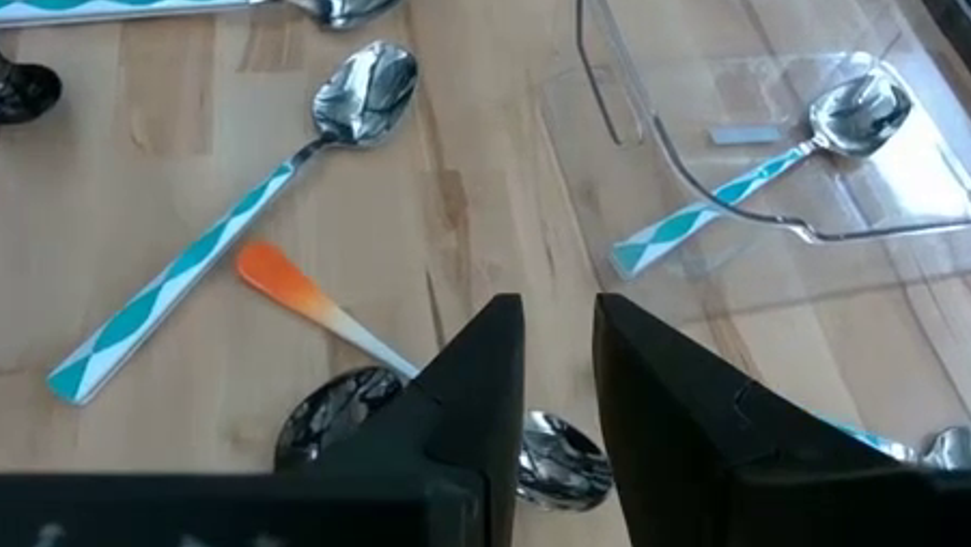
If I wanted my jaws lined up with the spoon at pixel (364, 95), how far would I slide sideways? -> About 75 mm to the left, I think.
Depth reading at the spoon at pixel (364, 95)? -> Close to 319 mm.
